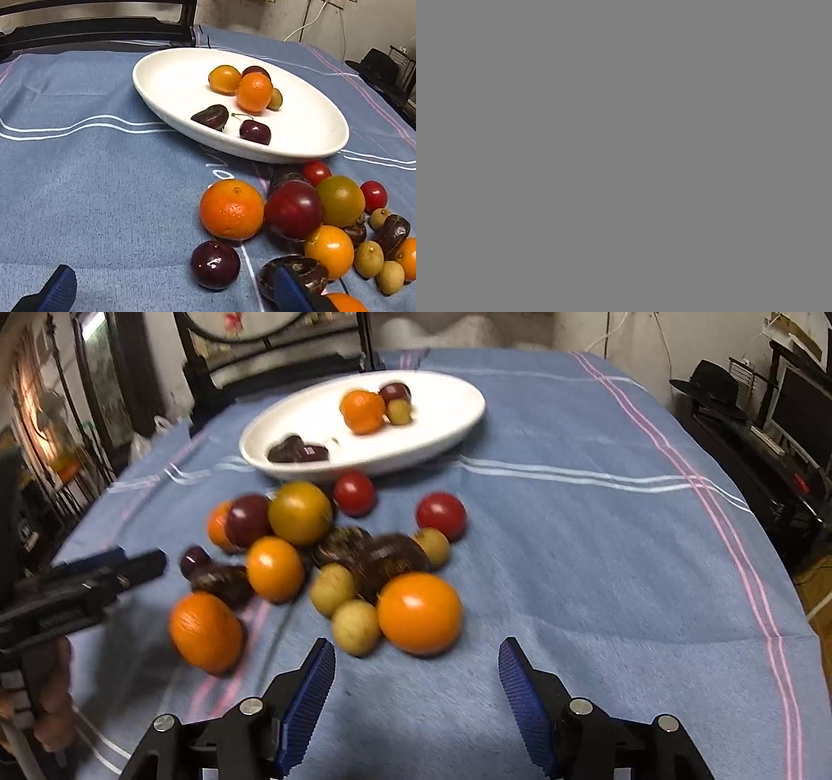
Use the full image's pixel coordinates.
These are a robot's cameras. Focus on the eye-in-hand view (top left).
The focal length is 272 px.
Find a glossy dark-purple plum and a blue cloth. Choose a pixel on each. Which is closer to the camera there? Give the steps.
Glossy dark-purple plum: at (215, 265), depth ≈ 14.2 cm
Blue cloth: at (72, 180), depth ≈ 19.7 cm
Depths: 14.2 < 19.7
Answer: glossy dark-purple plum
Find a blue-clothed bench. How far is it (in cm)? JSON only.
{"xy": [45, 193], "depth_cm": 18.5}
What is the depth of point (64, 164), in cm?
20.6
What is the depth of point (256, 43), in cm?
54.7
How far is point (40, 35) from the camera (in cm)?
34.8
